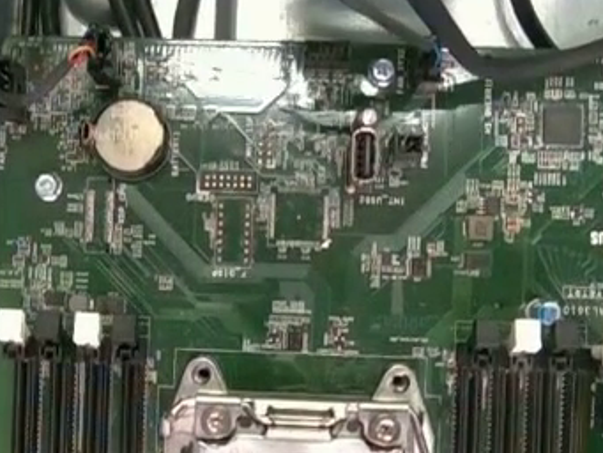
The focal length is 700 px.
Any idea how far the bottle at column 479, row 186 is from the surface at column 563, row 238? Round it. Bottle not found.
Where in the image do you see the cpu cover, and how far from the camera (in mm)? column 287, row 427, 188 millimeters
